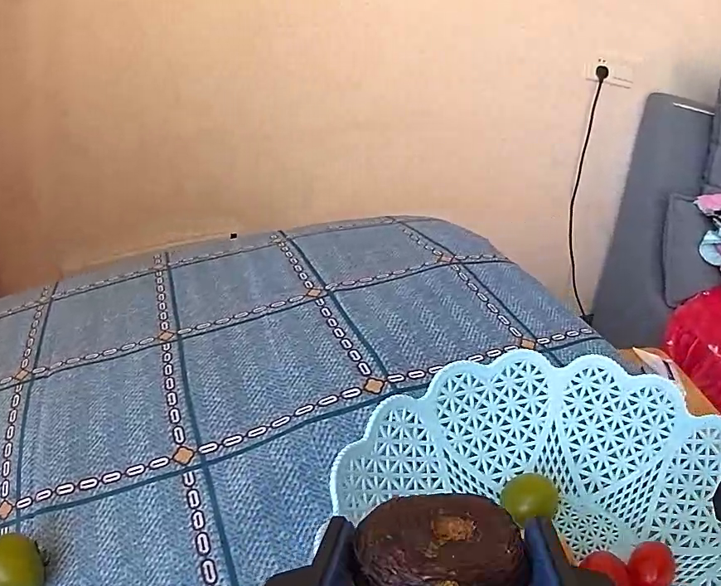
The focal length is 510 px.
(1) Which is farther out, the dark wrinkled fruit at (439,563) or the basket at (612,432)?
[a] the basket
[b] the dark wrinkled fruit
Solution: [a]
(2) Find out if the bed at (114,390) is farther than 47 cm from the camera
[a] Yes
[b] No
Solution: [b]
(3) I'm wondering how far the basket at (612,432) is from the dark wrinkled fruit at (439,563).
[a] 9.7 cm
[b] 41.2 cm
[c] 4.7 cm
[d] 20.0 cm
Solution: [d]
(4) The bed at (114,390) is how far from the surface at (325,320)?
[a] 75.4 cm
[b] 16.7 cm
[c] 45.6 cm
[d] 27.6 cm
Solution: [b]
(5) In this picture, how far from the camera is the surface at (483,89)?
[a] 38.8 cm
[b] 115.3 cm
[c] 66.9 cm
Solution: [b]
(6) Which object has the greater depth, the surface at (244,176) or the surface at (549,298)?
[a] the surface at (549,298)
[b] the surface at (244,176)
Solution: [b]
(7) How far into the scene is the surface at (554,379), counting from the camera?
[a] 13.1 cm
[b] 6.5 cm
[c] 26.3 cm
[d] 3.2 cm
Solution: [c]
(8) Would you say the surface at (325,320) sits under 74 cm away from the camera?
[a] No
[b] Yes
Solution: [b]
